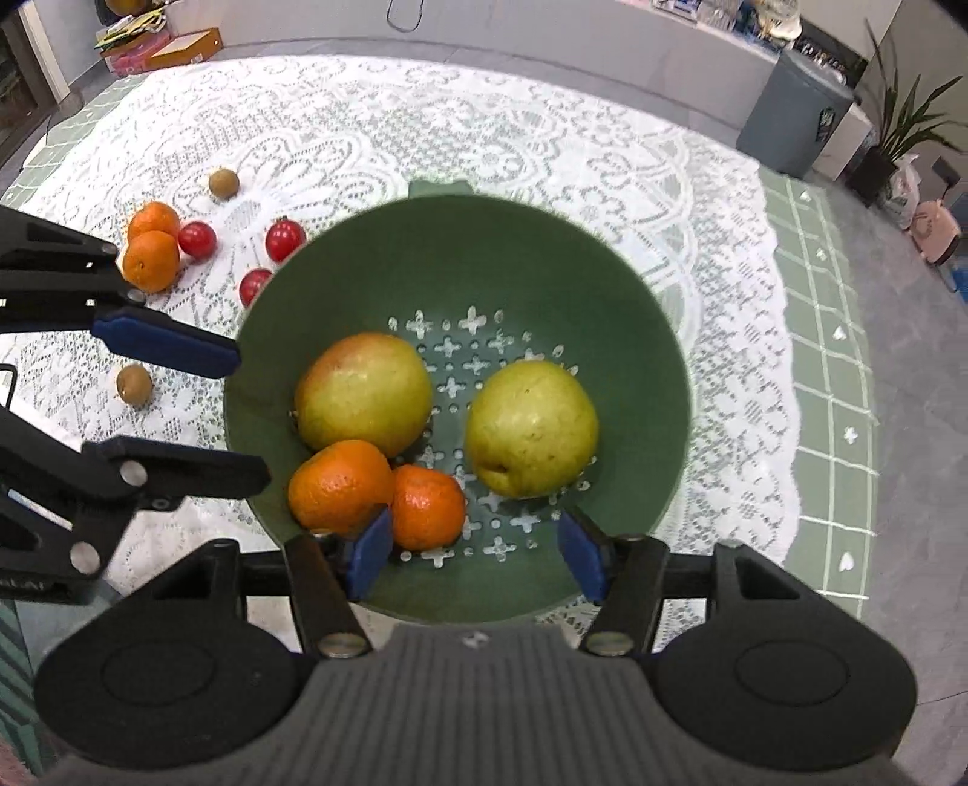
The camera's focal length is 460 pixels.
Q1. If I'm looking through this camera, how far away is the yellow-green fruit seen at (x=532, y=424)? Reply in plain English.
A1. That's 19.2 centimeters.

Q2. What's the actual width across the yellow-green fruit seen at (x=532, y=424)? Reply in plain English.
A2. I'd say 6.1 centimeters.

Q3. Roughly how far is the yellow-green fruit seen at (x=532, y=424) from the small brown kiwi seen at (x=136, y=386) in the actual scene? Reply in plain English.
A3. I get 24.5 centimeters.

Q4. Of the small brown kiwi seen at (x=136, y=386) and the orange seen at (x=337, y=490), which sits deeper in the scene? Reply in plain English.
A4. Farther: the small brown kiwi

